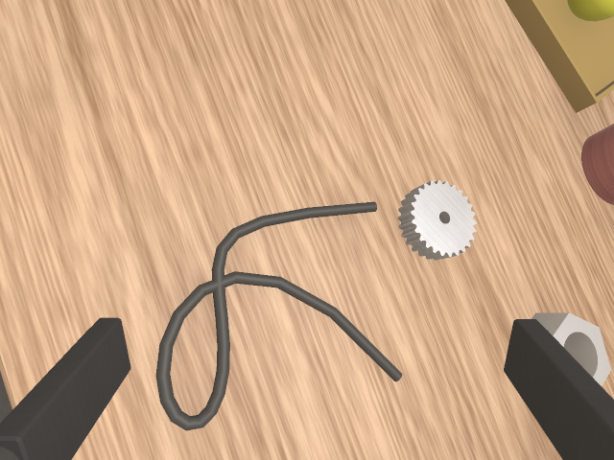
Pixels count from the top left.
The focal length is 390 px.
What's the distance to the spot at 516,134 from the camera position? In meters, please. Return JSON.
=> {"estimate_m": 0.247}
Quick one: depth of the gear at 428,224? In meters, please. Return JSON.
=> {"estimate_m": 0.194}
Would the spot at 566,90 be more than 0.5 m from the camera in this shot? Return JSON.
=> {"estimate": false}
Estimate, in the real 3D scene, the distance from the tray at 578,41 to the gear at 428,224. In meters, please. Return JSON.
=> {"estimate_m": 0.216}
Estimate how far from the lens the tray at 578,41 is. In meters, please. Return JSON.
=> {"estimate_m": 0.286}
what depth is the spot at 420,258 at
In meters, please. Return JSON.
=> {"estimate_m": 0.203}
